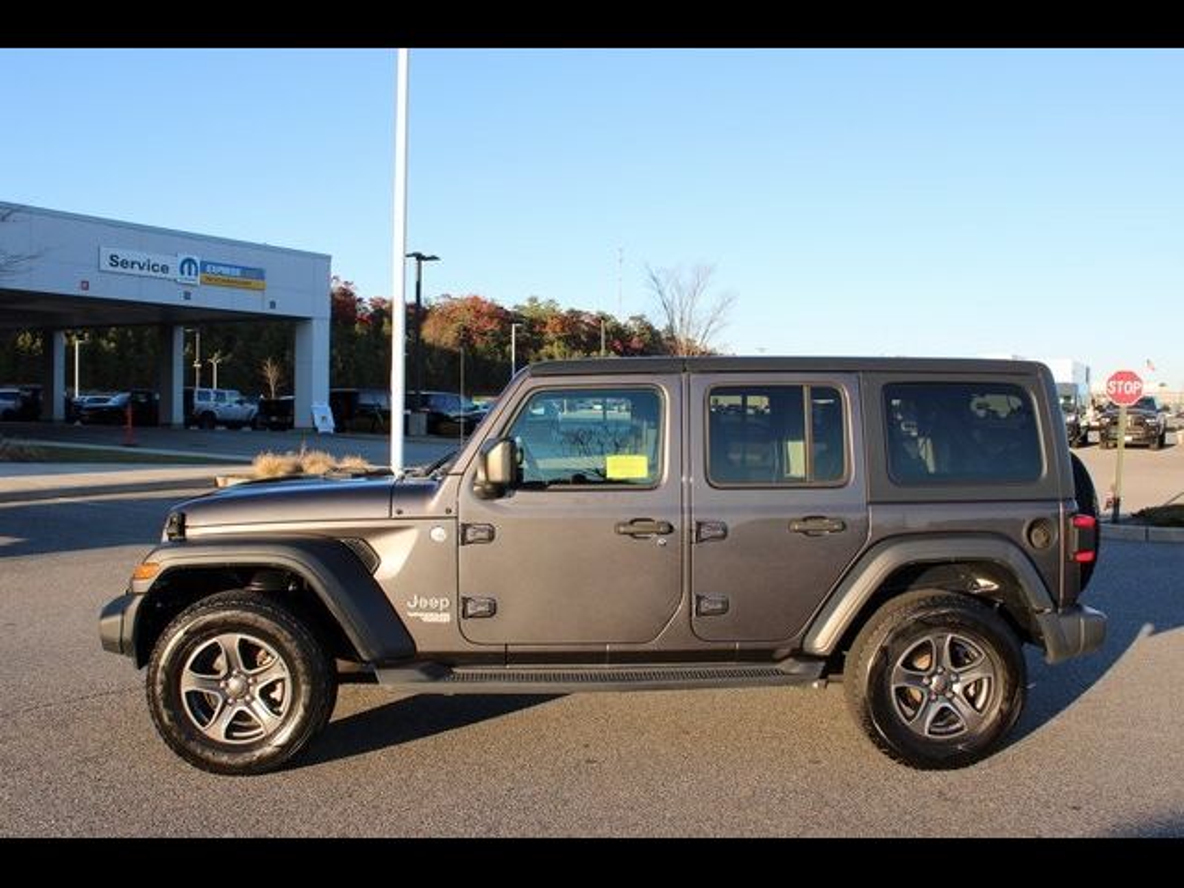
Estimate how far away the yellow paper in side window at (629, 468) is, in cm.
519.9
